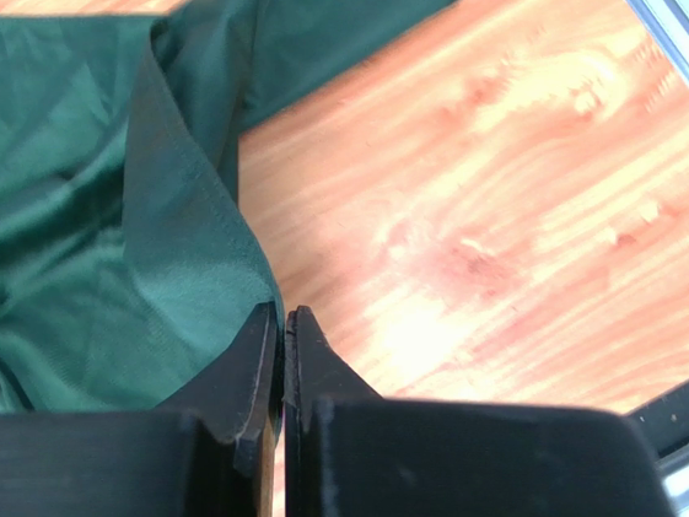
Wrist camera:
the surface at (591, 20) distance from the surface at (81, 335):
37.1 cm.
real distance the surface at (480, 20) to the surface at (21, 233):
32.0 cm.
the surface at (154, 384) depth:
32.0 cm.
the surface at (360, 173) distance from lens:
33.0 cm.
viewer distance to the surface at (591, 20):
33.7 cm.
